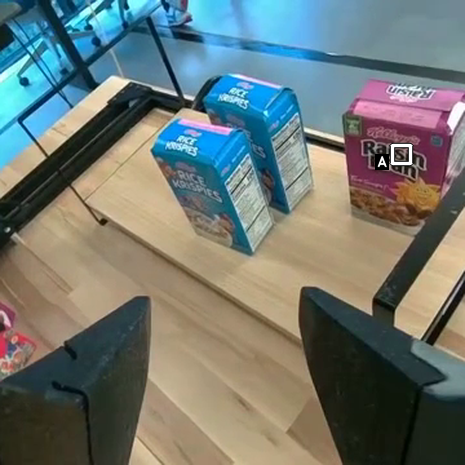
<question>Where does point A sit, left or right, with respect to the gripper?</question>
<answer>right</answer>
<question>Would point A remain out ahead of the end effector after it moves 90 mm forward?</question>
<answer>Yes.</answer>
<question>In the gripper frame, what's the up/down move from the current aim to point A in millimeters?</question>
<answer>up by 4</answer>
